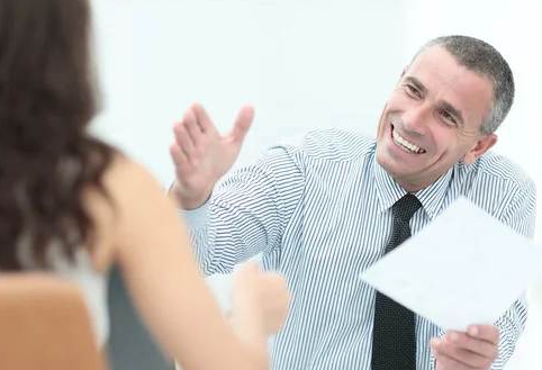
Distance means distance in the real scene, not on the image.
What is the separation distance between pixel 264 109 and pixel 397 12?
0.74m

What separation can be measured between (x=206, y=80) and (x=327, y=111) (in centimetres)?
55

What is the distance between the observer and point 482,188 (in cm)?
264

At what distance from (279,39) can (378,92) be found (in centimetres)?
49

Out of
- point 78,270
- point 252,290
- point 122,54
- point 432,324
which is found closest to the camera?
point 78,270

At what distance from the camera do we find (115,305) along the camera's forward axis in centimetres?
118

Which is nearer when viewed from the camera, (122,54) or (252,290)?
(252,290)

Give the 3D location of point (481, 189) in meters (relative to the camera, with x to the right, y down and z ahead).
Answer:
(0.54, 0.01, 2.64)

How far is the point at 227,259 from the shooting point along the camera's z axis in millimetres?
2452

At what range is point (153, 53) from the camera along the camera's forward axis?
4.49 m

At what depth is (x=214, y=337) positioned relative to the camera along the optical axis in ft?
3.44

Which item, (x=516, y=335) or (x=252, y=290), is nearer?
(x=252, y=290)

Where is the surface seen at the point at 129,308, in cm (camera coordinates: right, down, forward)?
(-16, 14, 119)

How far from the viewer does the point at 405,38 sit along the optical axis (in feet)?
15.0

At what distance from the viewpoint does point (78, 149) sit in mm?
1019

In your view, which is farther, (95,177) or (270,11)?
(270,11)

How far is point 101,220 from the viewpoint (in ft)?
3.34

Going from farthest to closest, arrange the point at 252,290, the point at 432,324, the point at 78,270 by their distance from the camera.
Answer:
the point at 432,324, the point at 252,290, the point at 78,270

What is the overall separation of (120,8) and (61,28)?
140 inches

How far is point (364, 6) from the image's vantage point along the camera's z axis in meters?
4.58

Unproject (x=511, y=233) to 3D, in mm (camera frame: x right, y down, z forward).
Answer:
(429, 86, 1838)

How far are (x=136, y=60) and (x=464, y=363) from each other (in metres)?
2.73

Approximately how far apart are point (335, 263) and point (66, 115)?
157 centimetres
